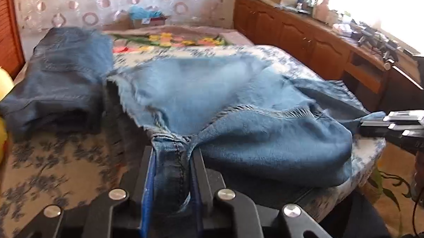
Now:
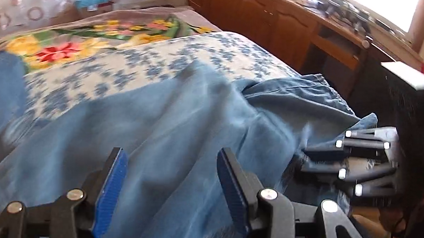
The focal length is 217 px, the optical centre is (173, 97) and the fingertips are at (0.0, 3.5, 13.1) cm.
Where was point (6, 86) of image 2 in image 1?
[103, 52]
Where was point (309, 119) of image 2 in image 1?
[328, 108]
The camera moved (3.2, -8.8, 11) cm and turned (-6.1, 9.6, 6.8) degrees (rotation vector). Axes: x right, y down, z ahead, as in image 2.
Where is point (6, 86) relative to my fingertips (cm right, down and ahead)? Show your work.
In image 1: (103, 52)
Lens distortion: significant, but it mostly cancels in the depth
With the camera's turn undone = (103, 52) rotated by (6.1, -9.6, -6.8) degrees = (51, 35)
Shift in y = 35 - 86 = -51 px
Pixels from centre = 35 - 97 = -62 px
Depth = (focal length * move down - pixels from centre * move ahead) / shift = (217 * (-8.8) - (-62) * 11) / (-51) = (-1909.6 - (-682)) / (-51) = -1227.6 / (-51) = 24.1 cm
Right of the camera ≈ -23.9 cm
Down from the camera ≈ -1.7 cm
From the fingertips = (right, down, depth) - fingertips = (-23.9, -1.7, 24.1) - (0.0, 3.5, 13.1) = (-23.9, -5.2, 11.0) cm
Between the fingers? no
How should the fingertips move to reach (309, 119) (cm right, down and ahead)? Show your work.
In image 1: (328, 108)
Lens distortion: too large to triangulate
Estimated depth ≈ 29.1 cm
Right of the camera ≈ 21.4 cm
Down from the camera ≈ 3.5 cm
From the fingertips = (right, down, depth) - fingertips = (21.4, 3.5, 29.1) - (0.0, 3.5, 13.1) = (21.4, 0.0, 16.0) cm
Between the fingers? no
